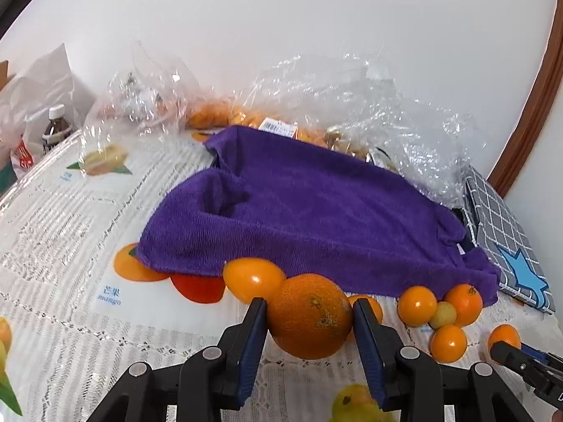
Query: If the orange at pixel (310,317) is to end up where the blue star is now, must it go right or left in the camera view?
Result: right
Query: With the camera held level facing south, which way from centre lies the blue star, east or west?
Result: west
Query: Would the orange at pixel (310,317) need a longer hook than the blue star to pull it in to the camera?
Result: no
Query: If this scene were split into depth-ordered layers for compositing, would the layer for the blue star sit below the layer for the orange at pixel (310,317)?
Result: yes
